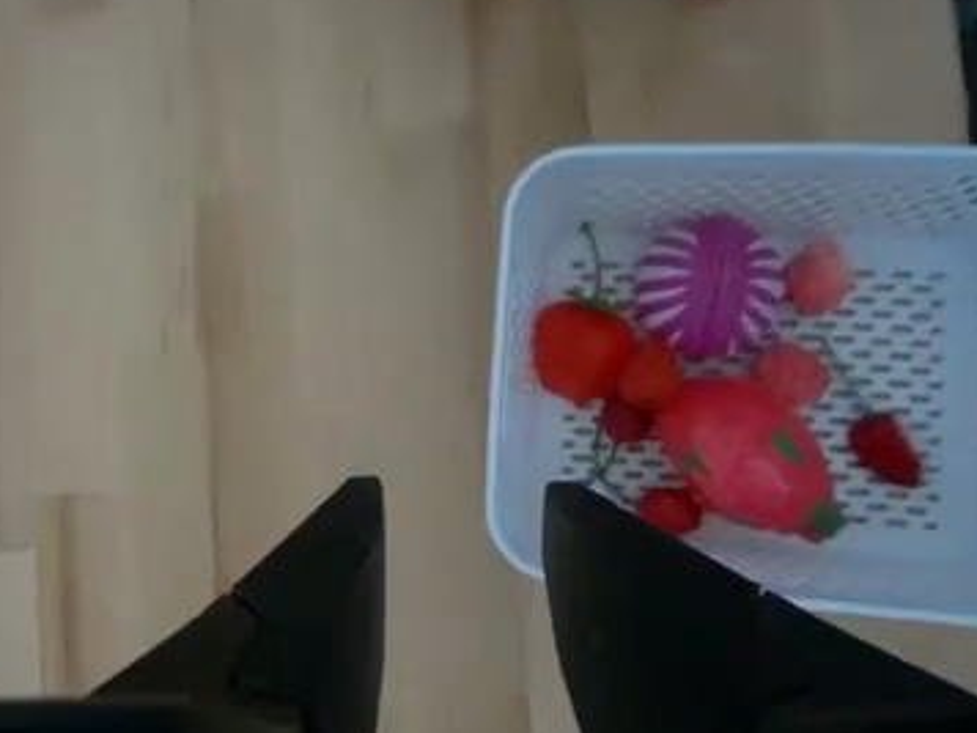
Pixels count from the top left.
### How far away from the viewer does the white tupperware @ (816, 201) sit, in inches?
Roughly 12.9 inches.

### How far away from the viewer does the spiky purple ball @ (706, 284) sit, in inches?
Roughly 13.2 inches.

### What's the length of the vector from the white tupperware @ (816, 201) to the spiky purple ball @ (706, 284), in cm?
Roughly 4.9 centimeters.

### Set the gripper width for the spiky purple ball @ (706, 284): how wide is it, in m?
Roughly 0.054 meters.

